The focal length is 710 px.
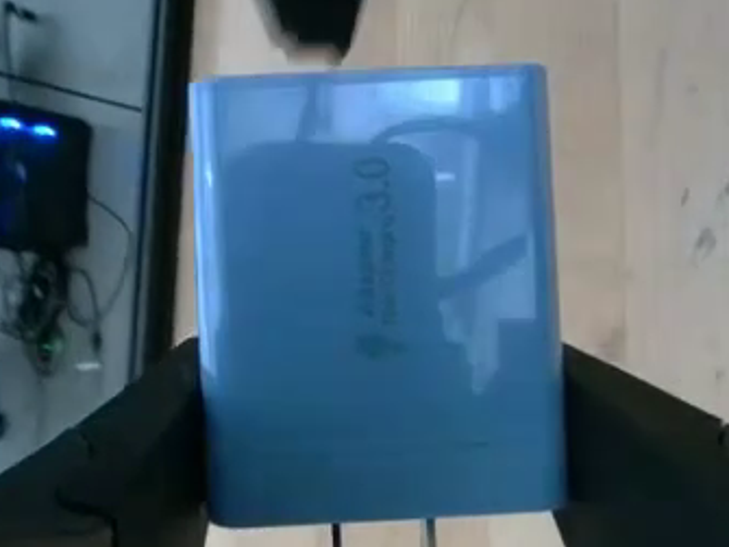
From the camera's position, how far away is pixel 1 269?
8.158 feet

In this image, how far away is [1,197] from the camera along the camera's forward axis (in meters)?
2.103

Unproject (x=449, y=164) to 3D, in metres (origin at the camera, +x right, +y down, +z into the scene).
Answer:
(0.010, -0.013, 0.087)

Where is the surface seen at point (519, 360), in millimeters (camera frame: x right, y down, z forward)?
(19, 10, 88)

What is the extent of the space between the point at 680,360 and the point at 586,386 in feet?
0.463

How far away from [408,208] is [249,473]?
0.124 feet

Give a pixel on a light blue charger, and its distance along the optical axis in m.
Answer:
(377,284), 0.086 m

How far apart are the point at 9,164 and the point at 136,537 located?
2.363m

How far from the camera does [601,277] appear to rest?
0.231 meters

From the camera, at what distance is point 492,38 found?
0.266 m

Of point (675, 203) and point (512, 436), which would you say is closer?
point (512, 436)

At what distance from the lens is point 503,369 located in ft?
0.289

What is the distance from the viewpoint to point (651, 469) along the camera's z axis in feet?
0.245

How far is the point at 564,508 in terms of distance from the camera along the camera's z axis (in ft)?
0.304

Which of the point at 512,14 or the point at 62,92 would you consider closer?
the point at 512,14

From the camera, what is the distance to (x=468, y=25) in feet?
0.897

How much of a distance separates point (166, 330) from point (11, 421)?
235.4 cm

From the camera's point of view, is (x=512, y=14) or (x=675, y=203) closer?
(x=675, y=203)
